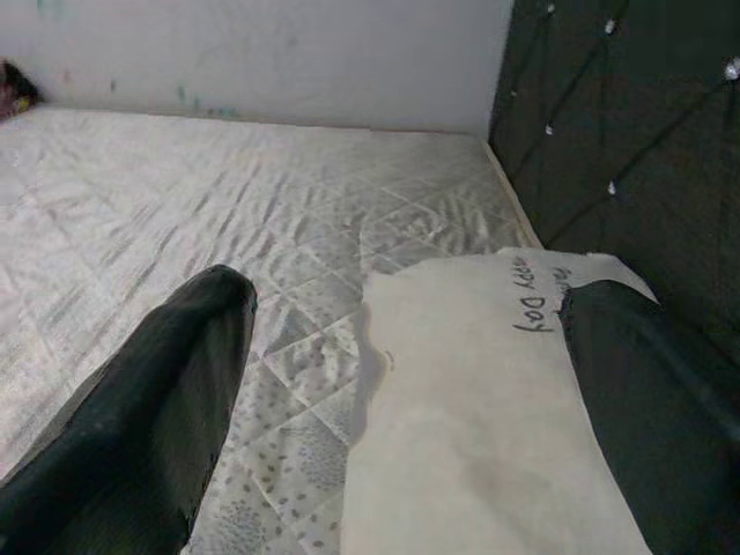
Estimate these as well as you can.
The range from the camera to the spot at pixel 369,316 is 568 mm.
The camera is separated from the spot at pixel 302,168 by 1072 mm.
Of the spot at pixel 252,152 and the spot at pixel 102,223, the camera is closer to the spot at pixel 102,223.
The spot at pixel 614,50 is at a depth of 644 mm.
